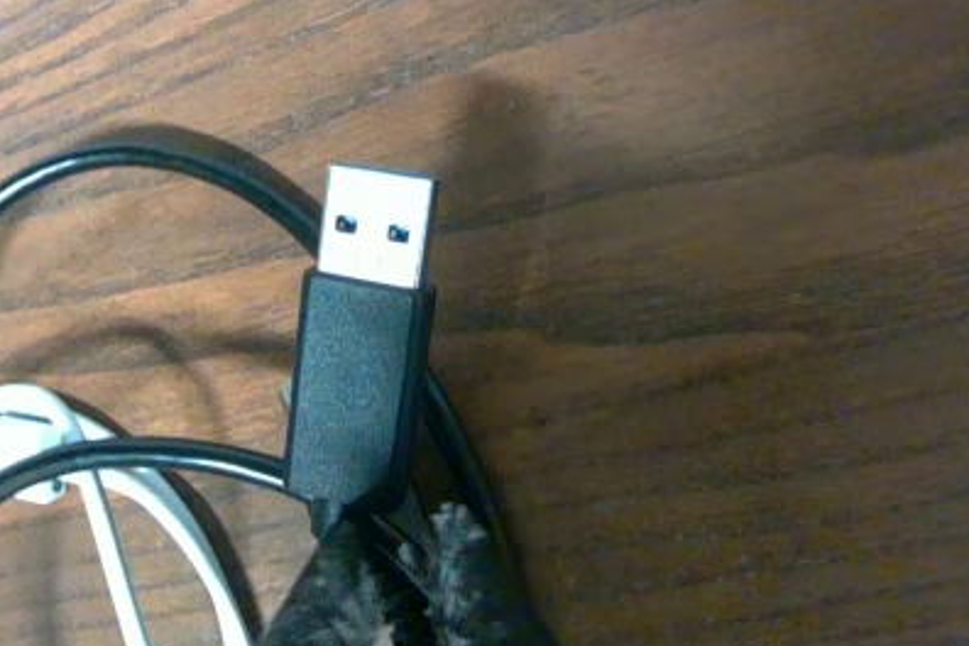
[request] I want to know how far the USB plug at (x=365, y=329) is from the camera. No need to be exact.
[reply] 9 cm
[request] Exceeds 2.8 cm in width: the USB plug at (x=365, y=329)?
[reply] no
